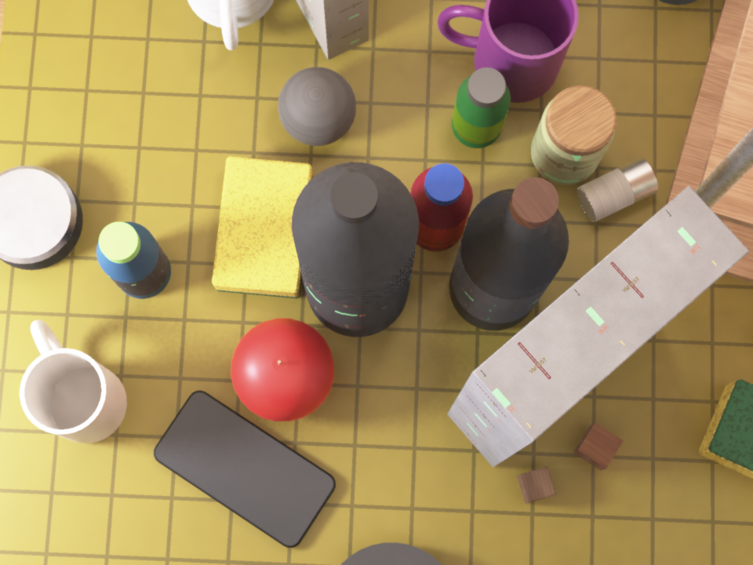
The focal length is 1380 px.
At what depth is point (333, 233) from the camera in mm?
908

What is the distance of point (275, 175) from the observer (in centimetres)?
116.8

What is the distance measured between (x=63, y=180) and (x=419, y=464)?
15.06 inches

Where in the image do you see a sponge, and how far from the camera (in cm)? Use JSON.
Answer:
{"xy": [259, 227], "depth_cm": 115.9}

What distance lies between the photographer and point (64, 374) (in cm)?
115.7

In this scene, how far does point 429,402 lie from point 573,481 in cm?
13.7

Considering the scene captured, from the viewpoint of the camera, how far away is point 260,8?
3.961 ft

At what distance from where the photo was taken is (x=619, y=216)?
1.19m

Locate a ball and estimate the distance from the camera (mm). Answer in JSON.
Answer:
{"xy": [317, 106], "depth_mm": 1143}

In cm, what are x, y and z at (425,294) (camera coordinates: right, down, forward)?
(4.2, 1.0, 118.0)

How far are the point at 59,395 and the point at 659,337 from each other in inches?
20.04

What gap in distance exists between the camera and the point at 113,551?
1.14 meters

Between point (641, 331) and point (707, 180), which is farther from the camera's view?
point (707, 180)

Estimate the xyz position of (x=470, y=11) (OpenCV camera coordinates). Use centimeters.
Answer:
(7.7, -22.1, 112.7)

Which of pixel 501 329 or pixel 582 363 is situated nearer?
pixel 582 363

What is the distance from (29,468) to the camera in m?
1.15

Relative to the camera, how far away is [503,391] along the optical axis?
34.60 inches

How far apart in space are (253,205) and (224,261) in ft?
0.17

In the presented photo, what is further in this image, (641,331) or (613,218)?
(613,218)
